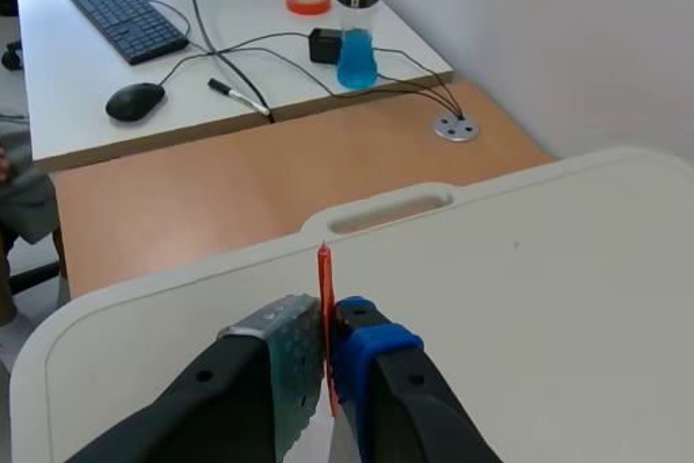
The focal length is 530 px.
Prompt: If I poke the mouse on its left side, will it slide toward the centre of the photo?
Response: yes

Prompt: If you push the mouse toward the centre of the photo, on which side of it are you, left or right?
Response: left

